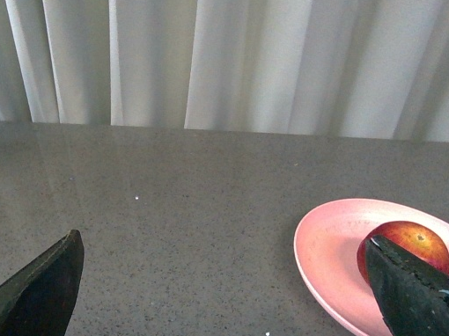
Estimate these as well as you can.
(1) For the plate at (331, 232), what's the left/right correction for the gripper?
1. left 17.6 centimetres 2. right 17.6 centimetres
Solution: 2
(2) Sideways, where's the apple at (419, 240) compared to the fingertips?
1. right 21.8 centimetres 2. left 21.8 centimetres
Solution: 1
(3) Quick one: depth of the apple at (419, 240)?
1. 51.1 centimetres 2. 34.1 centimetres
Solution: 2
(4) Still short of the plate at (331, 232) after the jaws advance 20 centimetres straight ahead?
1. Yes 2. No
Solution: 1
